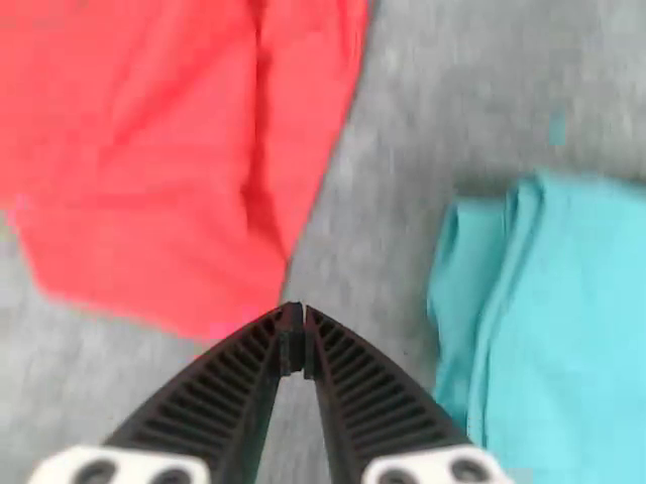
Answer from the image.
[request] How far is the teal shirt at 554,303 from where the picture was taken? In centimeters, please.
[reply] roughly 20.4 cm
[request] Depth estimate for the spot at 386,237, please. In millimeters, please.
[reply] roughly 225 mm
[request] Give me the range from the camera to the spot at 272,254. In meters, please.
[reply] roughly 0.219 m
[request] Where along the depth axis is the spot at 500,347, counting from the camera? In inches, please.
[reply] roughly 7.9 in
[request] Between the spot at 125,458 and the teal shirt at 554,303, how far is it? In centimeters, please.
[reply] roughly 18.6 cm
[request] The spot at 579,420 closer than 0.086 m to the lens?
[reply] no
